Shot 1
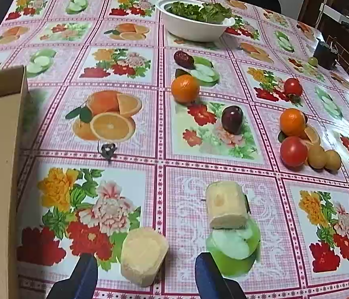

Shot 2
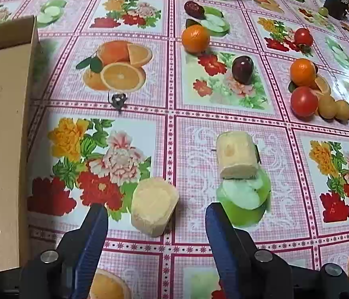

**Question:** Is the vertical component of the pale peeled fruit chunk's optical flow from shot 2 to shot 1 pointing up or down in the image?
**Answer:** down

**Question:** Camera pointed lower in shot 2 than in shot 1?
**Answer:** yes

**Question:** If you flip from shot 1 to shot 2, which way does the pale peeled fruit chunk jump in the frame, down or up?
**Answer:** up

